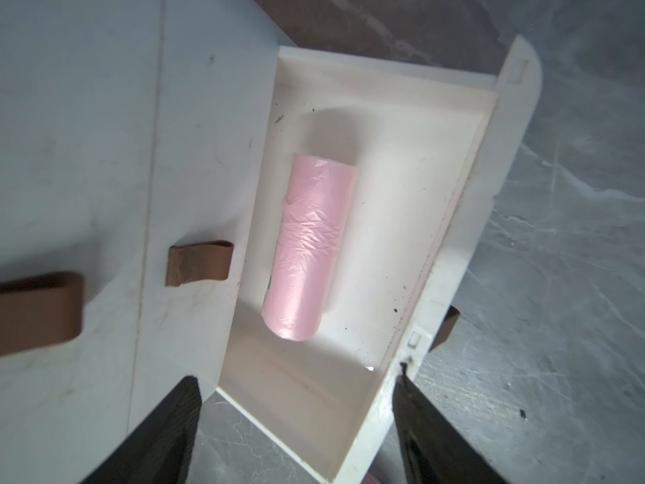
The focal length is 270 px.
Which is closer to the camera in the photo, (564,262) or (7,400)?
(7,400)

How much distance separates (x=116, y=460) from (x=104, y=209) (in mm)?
76

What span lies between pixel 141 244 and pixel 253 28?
0.381 ft

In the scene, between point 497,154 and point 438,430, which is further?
point 497,154

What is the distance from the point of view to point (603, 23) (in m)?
0.166

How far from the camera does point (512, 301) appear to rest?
200 millimetres

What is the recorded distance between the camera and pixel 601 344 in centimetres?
18.6

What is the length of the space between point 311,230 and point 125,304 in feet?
0.382

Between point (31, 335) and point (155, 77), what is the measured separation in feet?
0.304

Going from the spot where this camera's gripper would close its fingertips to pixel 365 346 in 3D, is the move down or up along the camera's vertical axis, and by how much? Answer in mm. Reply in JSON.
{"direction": "down", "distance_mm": 34}

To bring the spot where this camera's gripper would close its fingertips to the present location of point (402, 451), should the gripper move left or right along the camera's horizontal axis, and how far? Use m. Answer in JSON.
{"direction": "right", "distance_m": 0.035}

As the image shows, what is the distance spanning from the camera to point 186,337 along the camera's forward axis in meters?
0.158

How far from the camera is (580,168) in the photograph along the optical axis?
0.178 m

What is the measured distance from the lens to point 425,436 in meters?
0.077

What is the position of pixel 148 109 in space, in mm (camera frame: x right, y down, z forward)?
(-67, -48, 97)

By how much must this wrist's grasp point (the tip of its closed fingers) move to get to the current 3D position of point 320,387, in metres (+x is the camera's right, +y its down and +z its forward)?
(0.007, 0.075, 0.155)

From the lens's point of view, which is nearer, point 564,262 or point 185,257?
point 185,257

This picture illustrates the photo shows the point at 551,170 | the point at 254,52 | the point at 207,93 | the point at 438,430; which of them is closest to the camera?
the point at 438,430

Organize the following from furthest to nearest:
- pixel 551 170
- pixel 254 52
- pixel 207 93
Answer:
pixel 551 170
pixel 254 52
pixel 207 93

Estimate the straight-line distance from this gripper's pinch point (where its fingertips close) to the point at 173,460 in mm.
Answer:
41

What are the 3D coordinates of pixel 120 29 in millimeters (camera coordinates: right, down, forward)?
(-67, -65, 81)

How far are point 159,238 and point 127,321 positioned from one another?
0.038 meters

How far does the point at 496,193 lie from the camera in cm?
13.0

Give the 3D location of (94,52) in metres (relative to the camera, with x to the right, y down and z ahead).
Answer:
(-0.072, -0.056, 0.076)

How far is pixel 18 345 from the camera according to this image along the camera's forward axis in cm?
7.4

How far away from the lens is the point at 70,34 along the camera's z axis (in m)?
0.070

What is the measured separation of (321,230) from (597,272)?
6.55 inches
